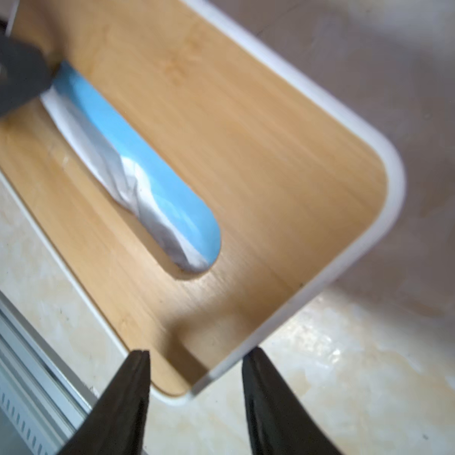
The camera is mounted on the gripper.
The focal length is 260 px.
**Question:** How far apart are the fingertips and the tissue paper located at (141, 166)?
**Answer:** 3.1 in

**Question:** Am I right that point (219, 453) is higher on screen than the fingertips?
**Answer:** no

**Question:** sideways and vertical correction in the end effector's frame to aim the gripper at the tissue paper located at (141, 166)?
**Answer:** left 0.9 in; up 2.4 in

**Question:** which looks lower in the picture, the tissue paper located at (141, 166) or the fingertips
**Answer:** the fingertips

